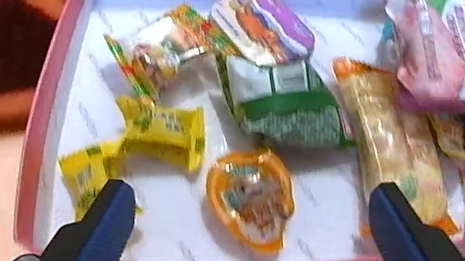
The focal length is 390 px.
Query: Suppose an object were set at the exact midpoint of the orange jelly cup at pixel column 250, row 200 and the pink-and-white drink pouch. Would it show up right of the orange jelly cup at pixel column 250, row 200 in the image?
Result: yes
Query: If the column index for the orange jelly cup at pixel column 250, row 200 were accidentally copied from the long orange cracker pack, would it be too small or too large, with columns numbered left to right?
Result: too large
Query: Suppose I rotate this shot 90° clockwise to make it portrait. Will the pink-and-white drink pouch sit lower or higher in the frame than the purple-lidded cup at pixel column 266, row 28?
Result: lower
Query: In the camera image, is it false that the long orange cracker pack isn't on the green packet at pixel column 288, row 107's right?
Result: yes
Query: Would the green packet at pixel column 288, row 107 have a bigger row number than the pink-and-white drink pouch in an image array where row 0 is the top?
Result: yes
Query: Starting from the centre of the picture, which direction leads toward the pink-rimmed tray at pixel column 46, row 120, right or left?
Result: left
